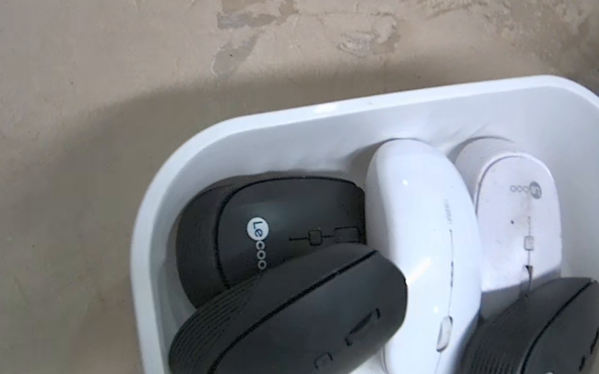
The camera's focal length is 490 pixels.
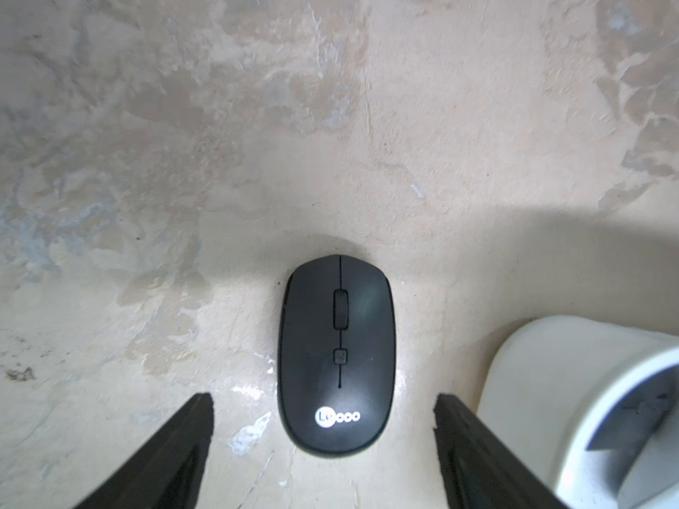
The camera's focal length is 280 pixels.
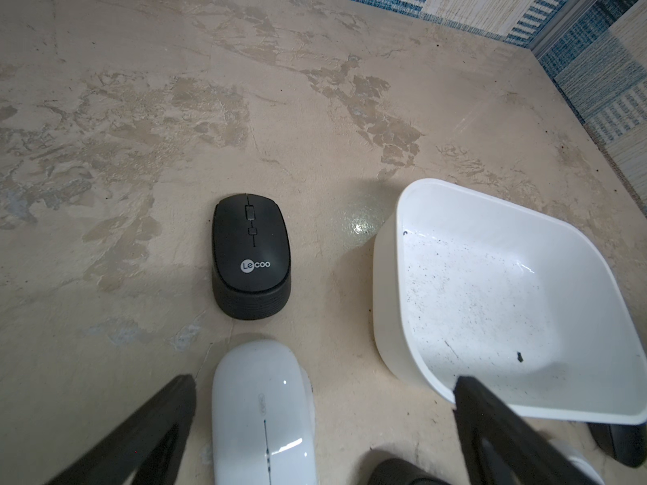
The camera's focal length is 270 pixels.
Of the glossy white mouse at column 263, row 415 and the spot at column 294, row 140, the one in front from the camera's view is the glossy white mouse at column 263, row 415.
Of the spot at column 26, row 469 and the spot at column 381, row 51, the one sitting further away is the spot at column 381, row 51.
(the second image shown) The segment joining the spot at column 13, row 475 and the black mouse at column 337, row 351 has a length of 18.3 centimeters.
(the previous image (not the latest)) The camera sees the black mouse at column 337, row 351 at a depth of 12.8 centimeters.
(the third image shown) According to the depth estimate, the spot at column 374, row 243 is 26.5 centimeters from the camera.
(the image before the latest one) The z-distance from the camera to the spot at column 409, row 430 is 16.7 centimeters.
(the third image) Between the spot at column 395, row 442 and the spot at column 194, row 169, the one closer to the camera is the spot at column 395, row 442.
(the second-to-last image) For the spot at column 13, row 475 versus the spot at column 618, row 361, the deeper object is the spot at column 13, row 475.
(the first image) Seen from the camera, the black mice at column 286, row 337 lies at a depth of 17.5 centimeters.
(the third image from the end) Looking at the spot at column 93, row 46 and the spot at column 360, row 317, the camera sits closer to the spot at column 360, row 317.
